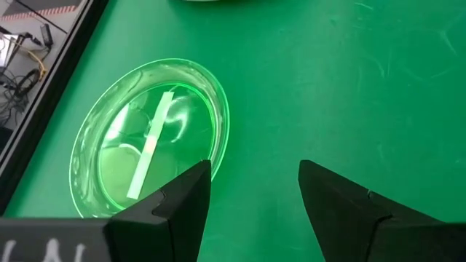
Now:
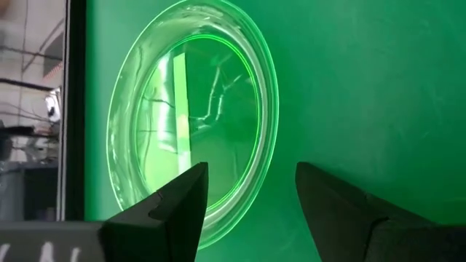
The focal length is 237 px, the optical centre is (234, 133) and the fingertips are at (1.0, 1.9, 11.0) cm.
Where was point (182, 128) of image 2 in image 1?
[149, 144]
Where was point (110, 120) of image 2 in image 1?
[90, 115]
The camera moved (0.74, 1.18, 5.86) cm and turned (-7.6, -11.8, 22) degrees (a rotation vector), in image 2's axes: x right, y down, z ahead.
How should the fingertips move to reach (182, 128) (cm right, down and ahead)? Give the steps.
Match in image 1: (149, 144)
Lens distortion: small
Without the rotation = (149, 144) rotated by (7.6, 11.8, -22) degrees = (204, 134)
Disparity in x = 204 - 182 = 22 px
Pixels from centre = 204 - 234 = -30 px
Depth = (focal length * move right - pixels from centre * move ahead) / disparity = (237 * 0.74 - (-30) * 5.86) / 22 = (175.38 - (-175.8)) / 22 = 351.18 / 22 = 16.0 cm
Right of the camera = (x - centre x) * depth / focal length = (182 - 234) * 16.0 / 237 = -3.5 cm
Down from the camera = (y - centre y) * depth / focal length = (128 - 133) * 16.0 / 237 = -0.3 cm
From the fingertips = (right, down, depth) - fingertips = (-3.5, -0.3, 16.0) - (1.0, 1.9, 11.0) = (-4.5, -2.2, 5.0) cm
Between the fingers? no
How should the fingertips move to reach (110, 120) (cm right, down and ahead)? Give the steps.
Match in image 1: (90, 115)
Lens distortion: small
Without the rotation = (90, 115) rotated by (7.6, 11.8, -22) degrees = (146, 129)
Disparity in x = 146 - 110 = 36 px
Pixels from centre = 146 - 234 = -88 px
Depth = (focal length * move right - pixels from centre * move ahead) / disparity = (237 * 0.74 - (-88) * 5.86) / 36 = (175.38 - (-515.68)) / 36 = 691.06 / 36 = 19.2 cm
Right of the camera ~ -10.2 cm
Down from the camera ~ -1.1 cm
From the fingertips = (right, down, depth) - fingertips = (-10.2, -1.1, 19.2) - (1.0, 1.9, 11.0) = (-11.2, -3.0, 8.2) cm
Between the fingers? no
